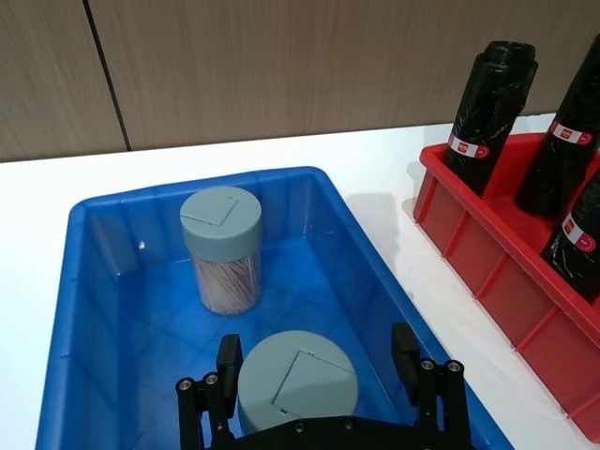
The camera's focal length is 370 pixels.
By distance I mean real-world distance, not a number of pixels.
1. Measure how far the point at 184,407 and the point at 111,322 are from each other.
about 113 millimeters
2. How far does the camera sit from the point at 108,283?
about 244 millimeters
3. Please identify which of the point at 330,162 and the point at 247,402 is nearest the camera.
the point at 247,402
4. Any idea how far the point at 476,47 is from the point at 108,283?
about 485 millimeters
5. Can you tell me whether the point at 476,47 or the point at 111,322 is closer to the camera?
the point at 111,322
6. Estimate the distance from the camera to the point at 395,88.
about 467 millimeters
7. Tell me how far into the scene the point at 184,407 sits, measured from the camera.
about 147 millimeters
